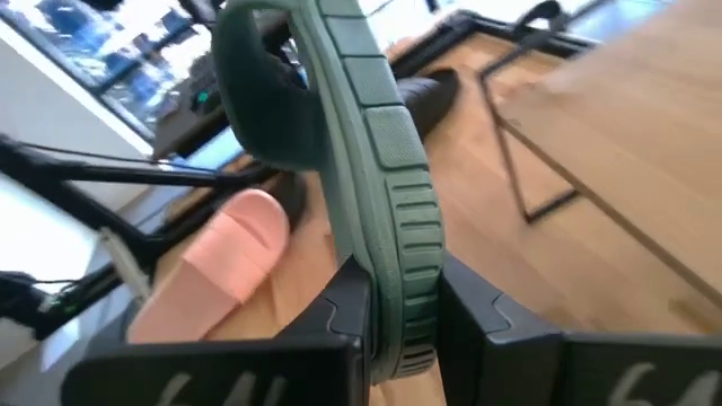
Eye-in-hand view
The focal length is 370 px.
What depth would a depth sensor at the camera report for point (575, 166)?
19.9 cm
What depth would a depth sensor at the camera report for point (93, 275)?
71.8 cm
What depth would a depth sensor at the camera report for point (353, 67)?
10.0 cm
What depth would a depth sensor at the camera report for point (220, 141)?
88.8 cm
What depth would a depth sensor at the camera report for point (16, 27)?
244.5 cm
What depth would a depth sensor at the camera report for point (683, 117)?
18.5 cm
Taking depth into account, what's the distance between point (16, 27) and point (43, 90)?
40.6 cm
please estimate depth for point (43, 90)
257.1 cm
